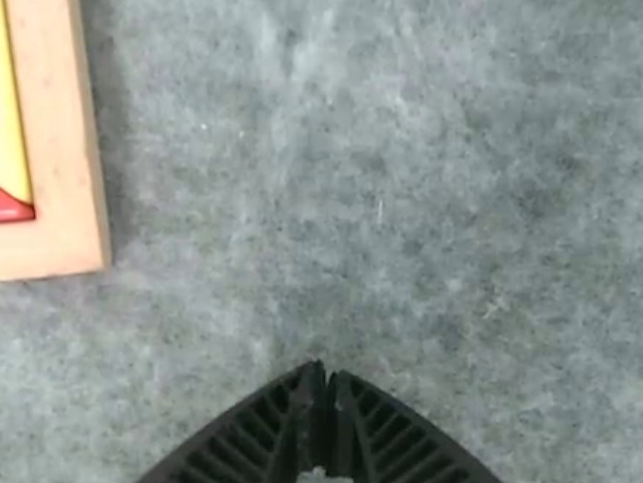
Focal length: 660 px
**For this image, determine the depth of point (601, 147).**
Maybe 135 millimetres.

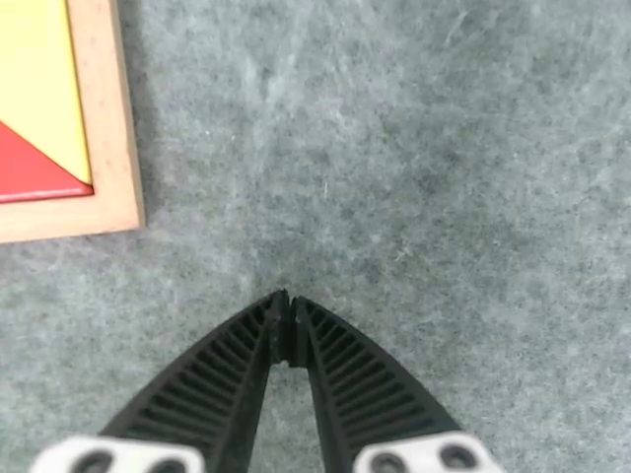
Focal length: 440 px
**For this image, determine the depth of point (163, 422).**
Maybe 81 millimetres.

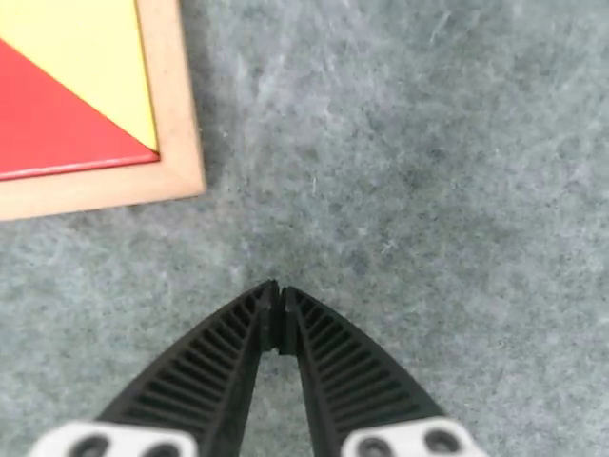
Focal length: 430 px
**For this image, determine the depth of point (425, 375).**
Maybe 141 millimetres.

